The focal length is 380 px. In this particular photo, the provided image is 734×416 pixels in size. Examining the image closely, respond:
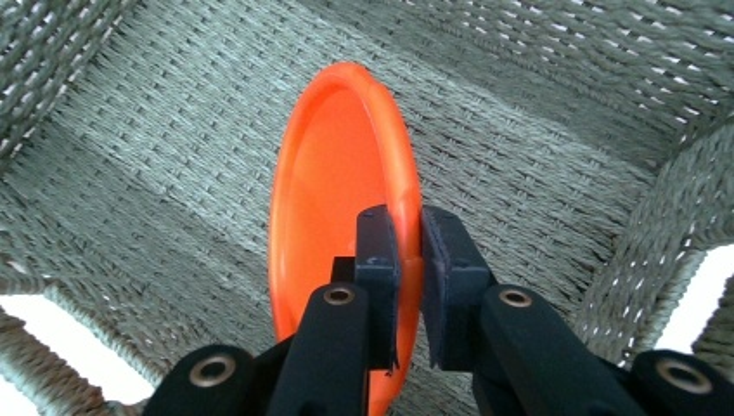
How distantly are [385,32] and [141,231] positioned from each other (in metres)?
0.21

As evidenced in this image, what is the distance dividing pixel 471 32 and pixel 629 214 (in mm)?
145

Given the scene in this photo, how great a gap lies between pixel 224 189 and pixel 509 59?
205 millimetres

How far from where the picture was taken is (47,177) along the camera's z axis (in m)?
0.27

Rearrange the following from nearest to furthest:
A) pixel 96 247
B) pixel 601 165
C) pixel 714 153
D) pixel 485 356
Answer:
pixel 485 356
pixel 714 153
pixel 601 165
pixel 96 247

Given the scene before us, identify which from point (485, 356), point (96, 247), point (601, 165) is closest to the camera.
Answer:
point (485, 356)

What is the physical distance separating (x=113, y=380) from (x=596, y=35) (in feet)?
1.09

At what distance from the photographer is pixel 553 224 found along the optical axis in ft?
0.72

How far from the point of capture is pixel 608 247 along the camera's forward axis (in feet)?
0.70

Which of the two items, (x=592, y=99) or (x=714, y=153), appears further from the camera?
(x=592, y=99)

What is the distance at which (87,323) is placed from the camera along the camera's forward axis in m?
0.17

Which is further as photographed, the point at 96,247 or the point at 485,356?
the point at 96,247

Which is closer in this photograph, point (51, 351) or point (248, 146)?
point (51, 351)

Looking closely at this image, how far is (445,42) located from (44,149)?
295mm

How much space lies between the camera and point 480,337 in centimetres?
7.1

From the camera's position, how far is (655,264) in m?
0.17

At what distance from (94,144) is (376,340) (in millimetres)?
288

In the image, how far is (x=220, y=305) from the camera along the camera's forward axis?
0.24m

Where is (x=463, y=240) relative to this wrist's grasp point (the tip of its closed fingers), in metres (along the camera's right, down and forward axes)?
(0.012, 0.000, -0.030)

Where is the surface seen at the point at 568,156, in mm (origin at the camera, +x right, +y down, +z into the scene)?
(121, -31, 225)

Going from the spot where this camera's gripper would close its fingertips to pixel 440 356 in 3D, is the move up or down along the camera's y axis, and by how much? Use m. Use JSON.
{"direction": "down", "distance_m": 0.023}

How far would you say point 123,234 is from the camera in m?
0.25

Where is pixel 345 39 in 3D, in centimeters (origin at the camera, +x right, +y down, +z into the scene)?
(-1.5, -11.7, 26.0)

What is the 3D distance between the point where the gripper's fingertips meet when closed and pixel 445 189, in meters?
0.13

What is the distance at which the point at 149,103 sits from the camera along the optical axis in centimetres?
26.9

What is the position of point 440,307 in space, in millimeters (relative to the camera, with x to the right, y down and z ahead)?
(14, 19, 73)

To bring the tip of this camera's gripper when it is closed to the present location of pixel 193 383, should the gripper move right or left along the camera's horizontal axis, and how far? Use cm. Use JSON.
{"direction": "left", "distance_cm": 3.3}
